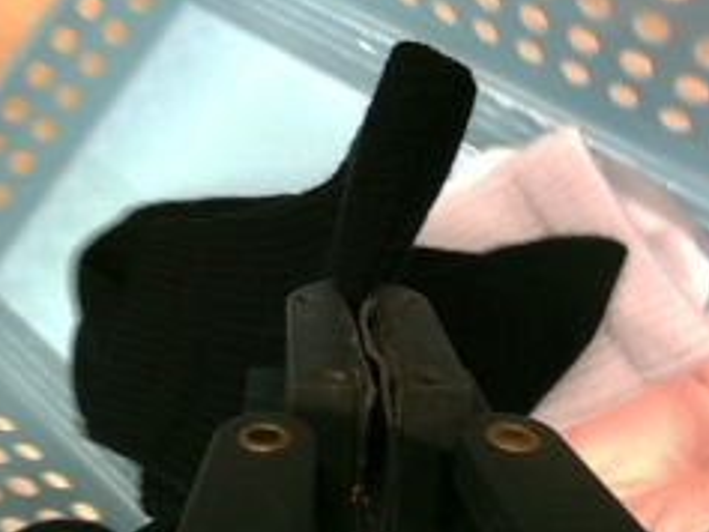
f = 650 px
Which is further into the scene, the surface at column 629, row 404 or the surface at column 94, row 97? The surface at column 94, row 97 lies farther out.
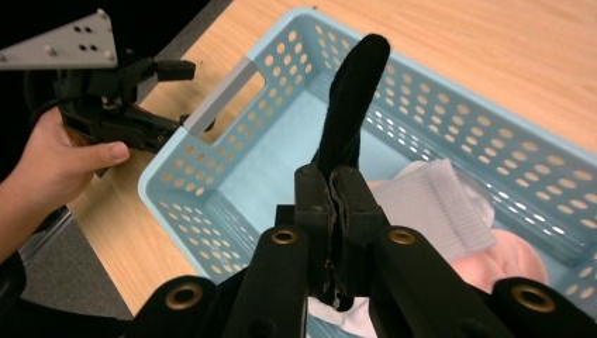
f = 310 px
Which is further into the scene, the surface at column 507, row 251 or the surface at column 216, row 61? The surface at column 216, row 61 lies farther out.
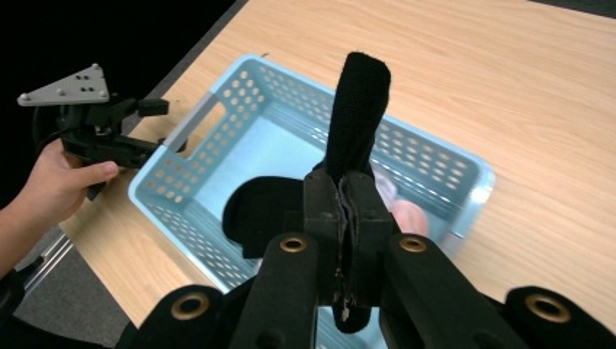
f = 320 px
Which is further into the scene, the surface at column 516, row 265 or the surface at column 391, row 60? The surface at column 391, row 60 lies farther out.
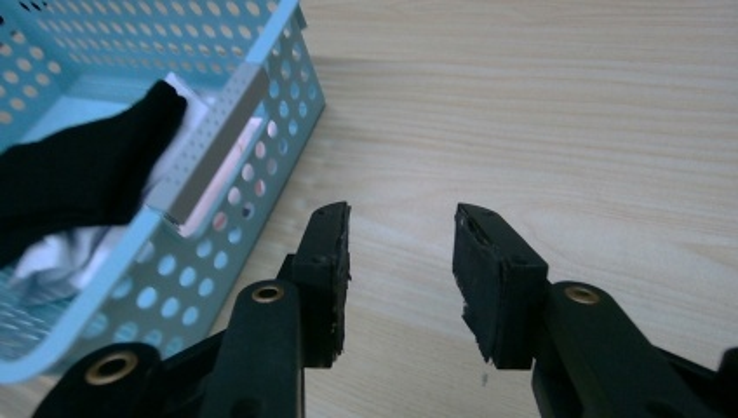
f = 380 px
Which is further into the scene, the surface at column 366, row 126 or the surface at column 399, row 258? The surface at column 366, row 126 lies farther out.
